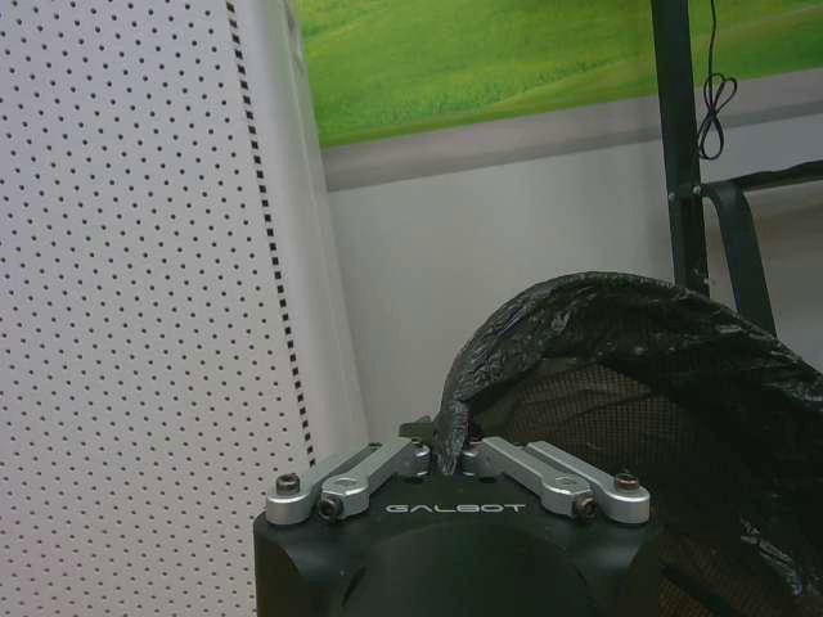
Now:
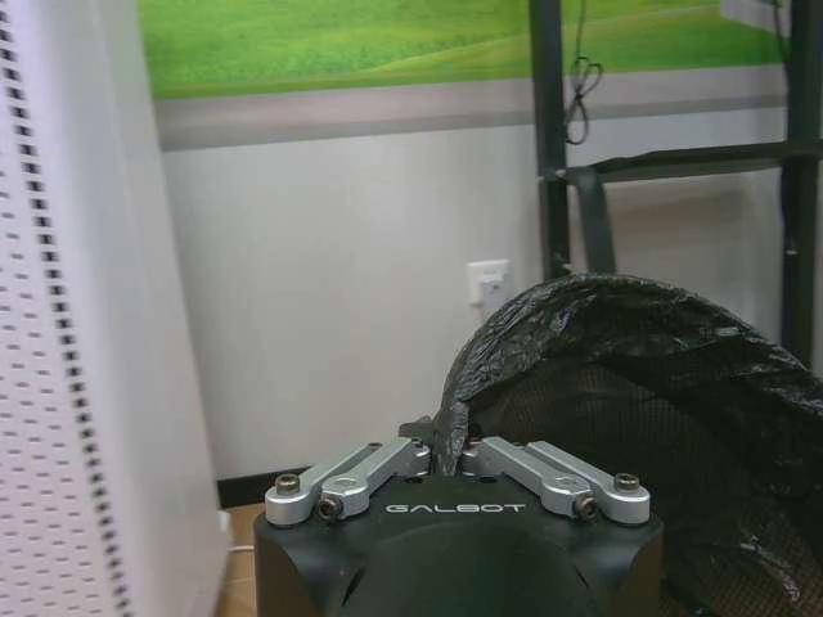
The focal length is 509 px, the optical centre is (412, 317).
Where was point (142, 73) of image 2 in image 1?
[314, 136]
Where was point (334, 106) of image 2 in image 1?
[463, 141]
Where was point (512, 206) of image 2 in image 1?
[639, 222]
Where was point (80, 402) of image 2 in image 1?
[303, 425]
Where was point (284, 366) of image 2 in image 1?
[422, 386]
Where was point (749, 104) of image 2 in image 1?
out of view
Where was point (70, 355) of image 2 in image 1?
[295, 385]
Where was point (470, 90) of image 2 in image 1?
[592, 113]
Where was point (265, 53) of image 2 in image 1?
[399, 99]
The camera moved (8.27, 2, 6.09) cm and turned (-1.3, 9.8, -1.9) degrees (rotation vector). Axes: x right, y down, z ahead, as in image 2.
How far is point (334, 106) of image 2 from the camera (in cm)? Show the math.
In image 1: (463, 141)
Lens distortion: small
Corrected for the turn = (463, 141) rotated by (1.3, -9.8, 1.9) degrees = (382, 129)
Parallax in x = 382 − 334 = 48 px
Pixels from centre = 382 − 412 = -30 px
Depth = (focal length × move right − pixels from centre × move ahead) ÷ parallax = (509 × 8.27 − (-30) × 6.09) ÷ 48 = (4209.43 − (-182.7)) ÷ 48 = 4392.13 ÷ 48 = 91.5 cm
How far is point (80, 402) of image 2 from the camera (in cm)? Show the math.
In image 1: (303, 425)
Lens distortion: small
Corrected for the turn = (303, 425) rotated by (1.3, -9.8, 1.9) degrees = (205, 413)
Parallax in x = 205 − 80 = 125 px
Pixels from centre = 205 − 412 = -207 px
Depth = (focal length × move right − pixels from centre × move ahead) ÷ parallax = (509 × 8.27 − (-207) × 6.09) ÷ 125 = (4209.43 − (-1260.63)) ÷ 125 = 5470.06 ÷ 125 = 43.8 cm
